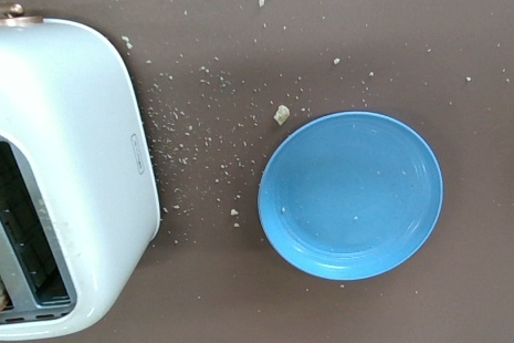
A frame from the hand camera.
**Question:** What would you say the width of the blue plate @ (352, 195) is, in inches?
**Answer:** About 7.8 in.

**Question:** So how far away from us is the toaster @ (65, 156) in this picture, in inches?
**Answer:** It's about 11.0 in away.

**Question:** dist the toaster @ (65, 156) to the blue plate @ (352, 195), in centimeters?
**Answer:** roughly 28.1 cm

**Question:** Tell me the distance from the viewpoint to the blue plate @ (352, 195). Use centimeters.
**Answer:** I'd say 47.4 cm.

